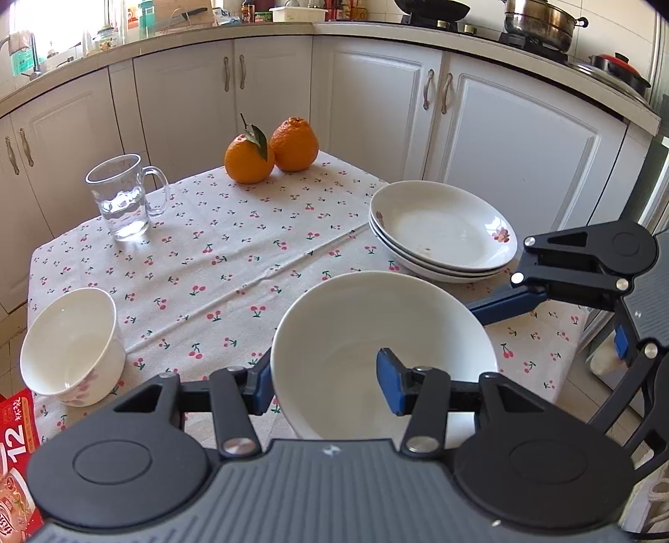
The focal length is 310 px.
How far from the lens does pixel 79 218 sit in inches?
32.48

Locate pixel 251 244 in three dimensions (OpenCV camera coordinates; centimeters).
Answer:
(-9.2, -4.2, 34.8)

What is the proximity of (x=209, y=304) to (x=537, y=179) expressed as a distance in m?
0.891

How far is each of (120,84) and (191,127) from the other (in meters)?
0.338

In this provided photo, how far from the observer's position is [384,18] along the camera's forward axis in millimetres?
1160

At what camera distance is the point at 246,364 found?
243mm

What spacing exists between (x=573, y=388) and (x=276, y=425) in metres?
1.048

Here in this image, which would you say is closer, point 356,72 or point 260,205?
point 260,205

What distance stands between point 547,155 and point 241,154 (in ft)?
2.580

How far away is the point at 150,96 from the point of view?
77.9 cm

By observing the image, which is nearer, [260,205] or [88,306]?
[88,306]

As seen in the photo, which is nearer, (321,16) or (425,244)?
(425,244)

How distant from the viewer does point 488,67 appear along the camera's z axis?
64.4 centimetres

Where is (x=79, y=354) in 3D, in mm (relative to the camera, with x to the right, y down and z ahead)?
(-241, 71, 220)

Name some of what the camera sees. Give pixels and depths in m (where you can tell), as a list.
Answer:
- cherry-print tablecloth (234,259): 0.331 m
- small flowered bowl (70,346): 0.217 m
- glass mug (121,196)
- plain white bowl (356,334): 0.171 m
- red box (16,459)

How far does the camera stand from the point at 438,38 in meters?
0.660

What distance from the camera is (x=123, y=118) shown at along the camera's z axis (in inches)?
29.93

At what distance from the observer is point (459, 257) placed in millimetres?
338
